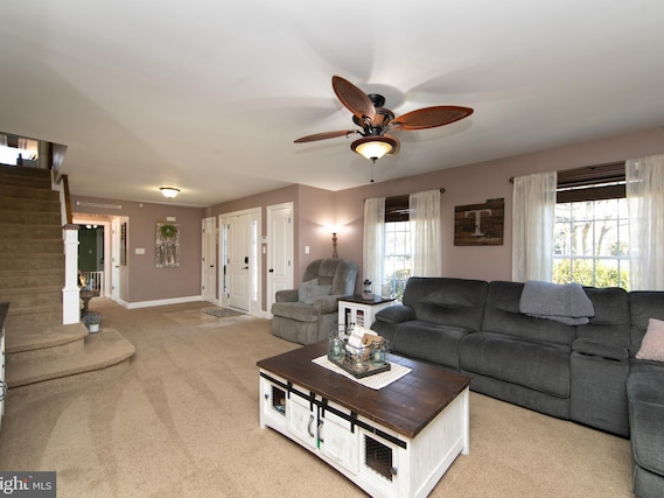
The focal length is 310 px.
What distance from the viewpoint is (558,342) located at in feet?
8.64

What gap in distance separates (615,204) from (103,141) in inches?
204

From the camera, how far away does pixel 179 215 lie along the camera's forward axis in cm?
757

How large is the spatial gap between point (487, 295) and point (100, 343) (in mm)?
4428

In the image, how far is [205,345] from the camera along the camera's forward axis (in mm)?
4175

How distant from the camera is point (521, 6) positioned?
139cm

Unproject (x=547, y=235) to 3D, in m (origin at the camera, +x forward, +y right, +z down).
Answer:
(3.18, 2.30, -0.15)

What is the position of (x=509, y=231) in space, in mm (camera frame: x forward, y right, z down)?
(3495, 2063, -202)

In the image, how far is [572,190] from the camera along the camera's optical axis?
121 inches

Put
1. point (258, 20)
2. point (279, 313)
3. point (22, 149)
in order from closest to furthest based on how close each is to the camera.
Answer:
point (258, 20)
point (279, 313)
point (22, 149)

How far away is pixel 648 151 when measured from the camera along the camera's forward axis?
8.74 ft

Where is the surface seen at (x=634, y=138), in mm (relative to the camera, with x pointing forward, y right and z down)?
(2732, 2808, -1028)

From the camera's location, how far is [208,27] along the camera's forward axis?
63.0 inches

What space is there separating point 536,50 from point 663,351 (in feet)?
7.39

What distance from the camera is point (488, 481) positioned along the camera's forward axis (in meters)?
1.70

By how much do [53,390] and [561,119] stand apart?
501cm

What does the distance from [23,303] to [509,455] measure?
499 cm

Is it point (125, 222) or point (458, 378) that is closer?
point (458, 378)

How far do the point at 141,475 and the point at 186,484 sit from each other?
29 centimetres

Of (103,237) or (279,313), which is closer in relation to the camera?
(279,313)

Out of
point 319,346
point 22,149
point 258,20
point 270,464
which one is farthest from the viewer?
point 22,149

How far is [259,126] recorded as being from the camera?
110 inches

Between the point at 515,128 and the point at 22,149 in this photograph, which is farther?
the point at 22,149
